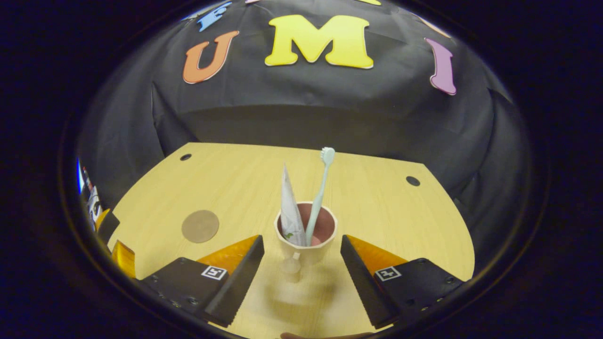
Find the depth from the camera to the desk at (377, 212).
301 millimetres

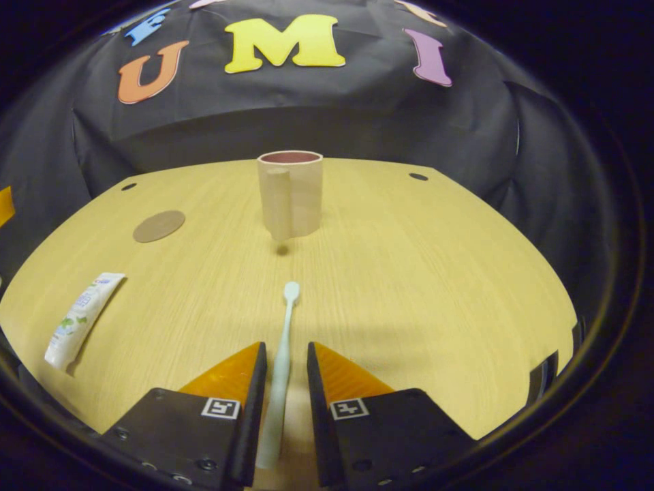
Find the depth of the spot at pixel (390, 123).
542 millimetres

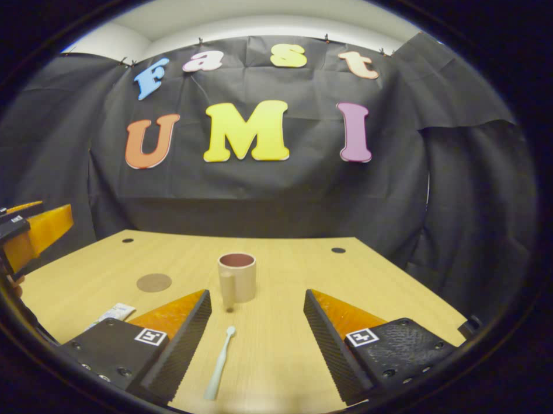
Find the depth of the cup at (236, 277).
321 millimetres

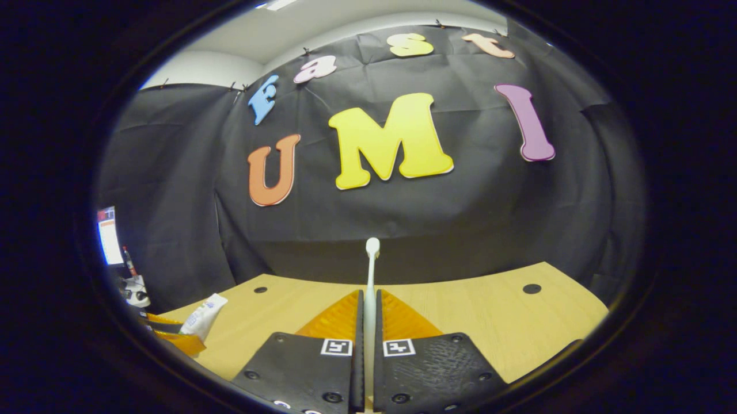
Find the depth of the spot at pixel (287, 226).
615 millimetres

